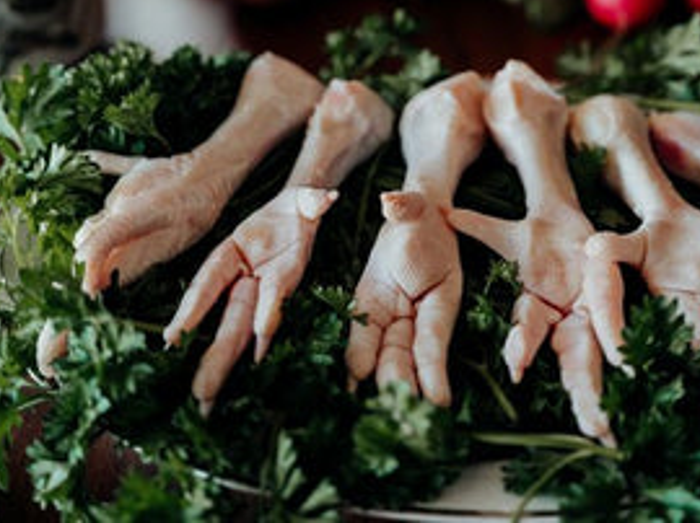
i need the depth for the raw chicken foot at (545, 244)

I'd say 64.5 cm.

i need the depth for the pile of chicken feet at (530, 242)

I'd say 64.5 cm.

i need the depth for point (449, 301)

I'd say 62.5 cm.

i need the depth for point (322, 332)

I'd say 60.8 cm.

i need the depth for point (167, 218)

I'd say 64.2 cm.

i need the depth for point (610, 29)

I'd say 91.1 cm.

